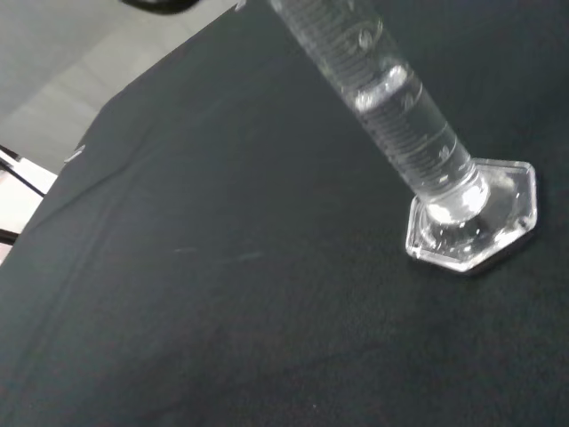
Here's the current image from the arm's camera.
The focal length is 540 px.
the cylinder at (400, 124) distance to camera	20.2 cm.
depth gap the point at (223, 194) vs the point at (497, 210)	19.5 cm.
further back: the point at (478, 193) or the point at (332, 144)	The point at (332, 144).
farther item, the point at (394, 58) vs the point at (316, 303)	The point at (316, 303).
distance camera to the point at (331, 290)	27.1 cm.
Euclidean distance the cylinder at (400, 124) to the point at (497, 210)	5.9 cm.
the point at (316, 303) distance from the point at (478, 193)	9.5 cm.
